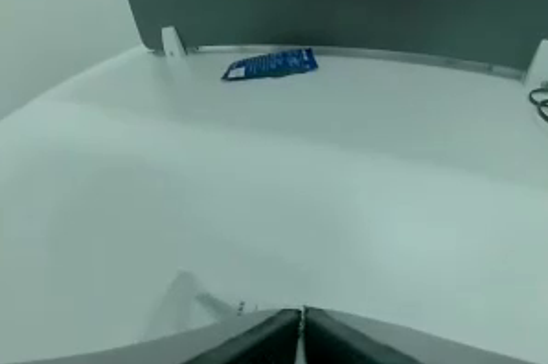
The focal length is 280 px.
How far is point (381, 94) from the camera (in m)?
0.27
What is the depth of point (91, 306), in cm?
12.4
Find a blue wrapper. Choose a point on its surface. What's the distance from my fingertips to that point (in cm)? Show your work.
Where the fingertips would meet: at (288, 306), depth ~ 10.7 cm
Blue wrapper: at (282, 61), depth ~ 33.6 cm
Ahead = object depth - fingertip depth = 33.6 - 10.7 = 22.9 cm
Right of the fingertips ~ -2.3 cm
Down from the fingertips ~ -19.7 cm
Total distance = sqrt(ahead**2 + right**2 + down**2) = sqrt(22.9**2 + (-2.3)**2 + (-19.7)**2) = 30.3 cm
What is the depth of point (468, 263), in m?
0.13
